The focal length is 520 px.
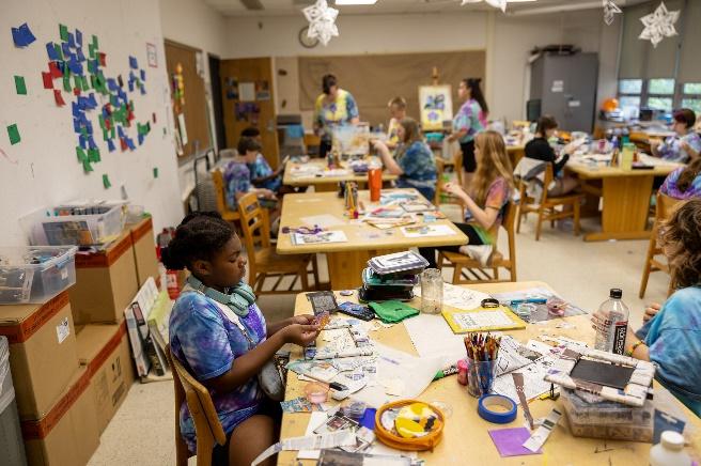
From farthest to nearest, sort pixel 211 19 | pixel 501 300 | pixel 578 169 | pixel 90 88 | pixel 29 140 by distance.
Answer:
pixel 211 19 > pixel 578 169 > pixel 90 88 > pixel 29 140 > pixel 501 300

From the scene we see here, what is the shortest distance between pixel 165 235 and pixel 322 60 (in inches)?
239

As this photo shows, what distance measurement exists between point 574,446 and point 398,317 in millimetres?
797

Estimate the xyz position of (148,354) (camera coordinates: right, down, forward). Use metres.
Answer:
(-1.21, 0.72, 3.10)

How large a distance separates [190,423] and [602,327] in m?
1.37

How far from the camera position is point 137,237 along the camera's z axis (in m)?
3.12

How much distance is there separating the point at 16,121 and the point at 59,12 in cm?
82

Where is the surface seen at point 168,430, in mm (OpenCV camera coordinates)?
(-912, 987, 2605)

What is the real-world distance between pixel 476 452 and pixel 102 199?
2.86 meters

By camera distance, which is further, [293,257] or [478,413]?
[293,257]

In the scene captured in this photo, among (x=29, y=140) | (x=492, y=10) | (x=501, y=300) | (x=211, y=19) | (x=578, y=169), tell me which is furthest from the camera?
(x=492, y=10)

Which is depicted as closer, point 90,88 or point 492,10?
point 90,88

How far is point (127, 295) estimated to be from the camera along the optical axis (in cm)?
294

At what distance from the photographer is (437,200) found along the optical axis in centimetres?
556

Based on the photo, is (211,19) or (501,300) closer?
(501,300)

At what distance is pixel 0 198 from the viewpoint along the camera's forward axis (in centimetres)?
230

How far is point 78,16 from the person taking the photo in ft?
10.1

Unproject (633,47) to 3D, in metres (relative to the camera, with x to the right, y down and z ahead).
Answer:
(5.06, -3.32, 9.31)

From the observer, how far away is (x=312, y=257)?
3.88 metres

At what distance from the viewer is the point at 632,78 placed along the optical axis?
369 inches

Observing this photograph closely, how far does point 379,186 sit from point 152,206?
191 centimetres

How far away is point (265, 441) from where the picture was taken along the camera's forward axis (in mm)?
1585

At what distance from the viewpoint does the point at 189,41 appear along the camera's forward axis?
21.2 ft
